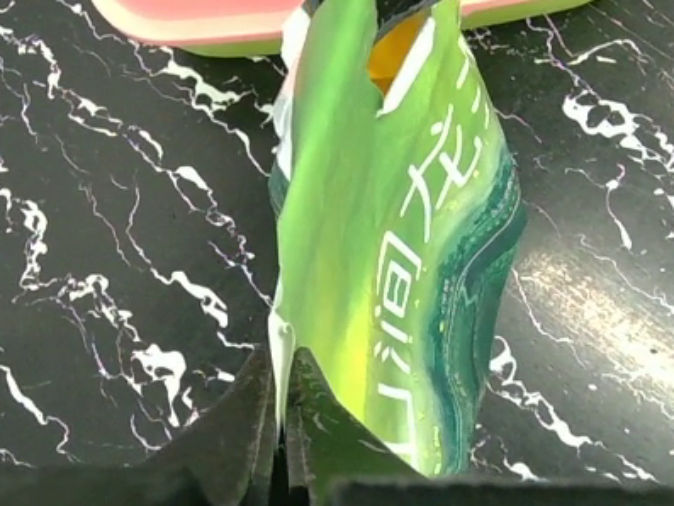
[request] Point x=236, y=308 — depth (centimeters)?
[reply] Point x=236, y=308 sits about 43.5 centimeters away.
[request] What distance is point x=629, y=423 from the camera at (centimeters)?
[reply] I'd estimate 38.6 centimeters.
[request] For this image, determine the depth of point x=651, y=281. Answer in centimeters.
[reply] It's 39.5 centimeters away.
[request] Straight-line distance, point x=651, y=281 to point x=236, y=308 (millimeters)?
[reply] It's about 252 millimeters.
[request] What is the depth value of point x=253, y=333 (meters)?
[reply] Roughly 0.430 meters.
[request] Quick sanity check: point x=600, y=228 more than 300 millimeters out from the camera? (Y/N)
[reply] Y
